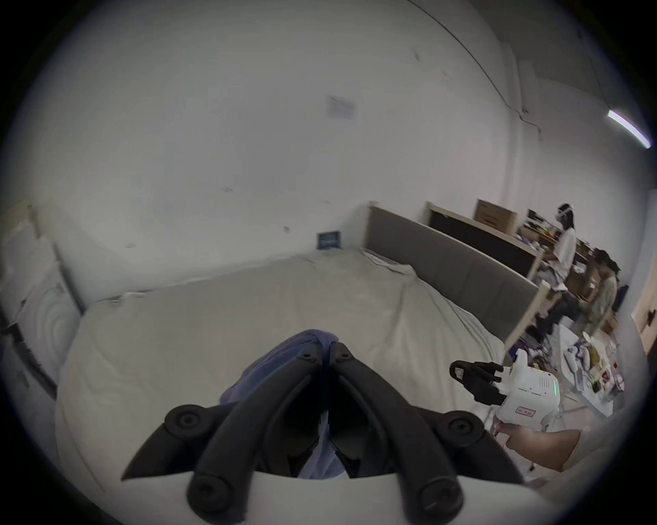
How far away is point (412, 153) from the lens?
138.4 centimetres

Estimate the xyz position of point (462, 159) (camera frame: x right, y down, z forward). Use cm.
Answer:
(164.0, -127.0, 178.6)

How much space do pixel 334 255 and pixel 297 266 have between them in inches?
10.63

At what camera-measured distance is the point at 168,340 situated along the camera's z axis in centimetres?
54.3

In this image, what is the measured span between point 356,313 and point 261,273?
56.0cm

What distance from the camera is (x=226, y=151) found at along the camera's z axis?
2.593 feet

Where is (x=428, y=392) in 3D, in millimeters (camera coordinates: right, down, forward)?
(319, 415, 480)

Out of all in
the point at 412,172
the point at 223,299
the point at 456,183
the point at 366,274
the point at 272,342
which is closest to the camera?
the point at 272,342

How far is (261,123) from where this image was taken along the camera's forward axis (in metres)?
0.806

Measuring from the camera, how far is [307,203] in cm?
116.3

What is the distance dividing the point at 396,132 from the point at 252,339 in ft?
5.295

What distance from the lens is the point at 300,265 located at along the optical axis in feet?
3.689

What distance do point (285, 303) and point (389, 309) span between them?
18.06 inches

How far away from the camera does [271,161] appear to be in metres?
0.937

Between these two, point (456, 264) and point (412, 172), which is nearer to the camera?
point (456, 264)

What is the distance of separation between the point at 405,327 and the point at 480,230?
4.304ft

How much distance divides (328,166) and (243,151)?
0.519 metres

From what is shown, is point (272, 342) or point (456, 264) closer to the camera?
point (272, 342)

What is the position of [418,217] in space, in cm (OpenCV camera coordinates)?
(90.2, -45.7, 178.8)

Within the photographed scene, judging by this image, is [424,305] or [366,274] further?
[366,274]

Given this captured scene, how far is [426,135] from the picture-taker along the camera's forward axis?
1.365 meters

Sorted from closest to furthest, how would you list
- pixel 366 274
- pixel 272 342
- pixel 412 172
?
pixel 272 342, pixel 366 274, pixel 412 172

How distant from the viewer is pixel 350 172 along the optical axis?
1.207 m
